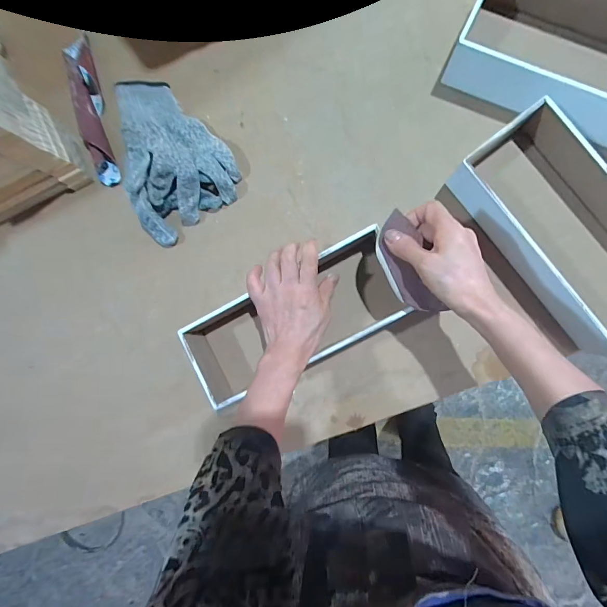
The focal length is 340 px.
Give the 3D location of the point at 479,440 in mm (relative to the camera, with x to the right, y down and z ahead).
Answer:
(574, 445, 1120)

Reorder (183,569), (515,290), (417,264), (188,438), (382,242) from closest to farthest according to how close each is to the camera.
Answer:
(183,569) < (417,264) < (382,242) < (515,290) < (188,438)

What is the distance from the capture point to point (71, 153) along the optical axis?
0.460m

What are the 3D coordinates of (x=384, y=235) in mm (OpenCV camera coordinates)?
(80, -66, 338)

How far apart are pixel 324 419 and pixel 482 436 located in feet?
3.011

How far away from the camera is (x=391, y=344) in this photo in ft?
1.419

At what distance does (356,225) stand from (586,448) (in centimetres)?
31.7

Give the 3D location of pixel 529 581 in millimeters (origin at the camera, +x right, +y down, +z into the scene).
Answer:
(272, 334, 414)

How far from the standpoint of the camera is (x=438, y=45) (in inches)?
16.75

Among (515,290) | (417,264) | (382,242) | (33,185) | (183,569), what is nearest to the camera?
(183,569)

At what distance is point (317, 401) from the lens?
44.0cm

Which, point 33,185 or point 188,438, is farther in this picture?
point 33,185

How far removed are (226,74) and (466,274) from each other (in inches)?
16.28

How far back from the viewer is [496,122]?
406 mm

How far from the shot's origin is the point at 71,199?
50.1 centimetres

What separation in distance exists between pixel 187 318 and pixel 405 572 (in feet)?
1.286

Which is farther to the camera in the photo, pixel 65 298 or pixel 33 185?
pixel 33 185

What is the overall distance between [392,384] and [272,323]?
0.175 meters

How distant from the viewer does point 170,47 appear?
0.484 meters

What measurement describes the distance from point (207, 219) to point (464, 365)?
1.252 feet

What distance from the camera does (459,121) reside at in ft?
1.376

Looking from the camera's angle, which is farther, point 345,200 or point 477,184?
point 345,200

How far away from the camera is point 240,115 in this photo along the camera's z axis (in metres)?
0.460
